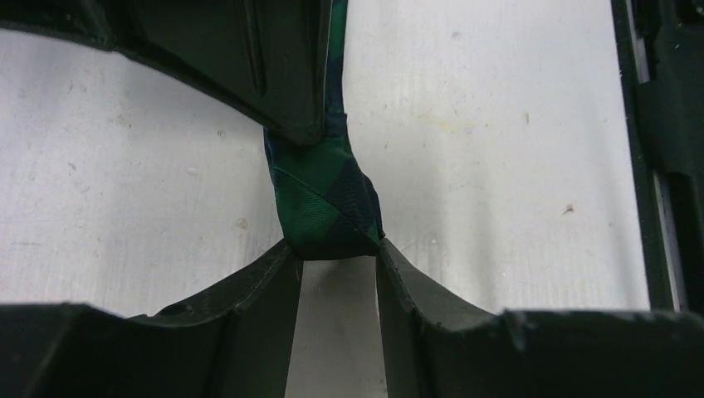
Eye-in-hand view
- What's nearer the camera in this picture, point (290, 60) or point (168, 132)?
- Point (290, 60)
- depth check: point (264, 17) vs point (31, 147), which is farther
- Point (31, 147)
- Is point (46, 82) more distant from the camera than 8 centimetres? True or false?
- True
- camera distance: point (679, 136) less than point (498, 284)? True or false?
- False
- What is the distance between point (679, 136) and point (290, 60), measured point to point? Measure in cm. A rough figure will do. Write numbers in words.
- Twenty-one centimetres
